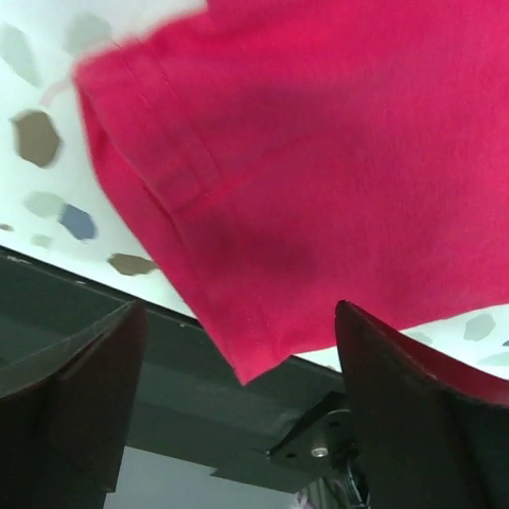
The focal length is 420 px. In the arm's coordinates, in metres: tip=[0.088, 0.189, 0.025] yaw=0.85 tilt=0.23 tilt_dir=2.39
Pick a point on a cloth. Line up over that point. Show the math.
Cloth: pixel (302, 156)
Where the gripper would land: (240, 280)
Error right in the picture ≈ 0.020 m
Error up in the picture ≈ 0.051 m
Picture right, in the arm's axes = (cos(yaw), sin(yaw)) = (cos(0.85), sin(0.85)) = (0.660, 0.751)
Picture up, in the arm's axes = (-sin(yaw), cos(yaw)) = (-0.751, 0.660)
Move = error right × picture right + error up × picture up = 0.020 × (0.660, 0.751) + 0.051 × (-0.751, 0.660) = (-0.025, 0.049) m
New position = tip + move = (0.088, 0.189) + (-0.025, 0.049) = (0.063, 0.238) m
Distance to move = √((-0.025)² + 0.049²) = 0.055 m
Already lined up (within 0.02 m)? 0.055 ≥ 0.02, so no
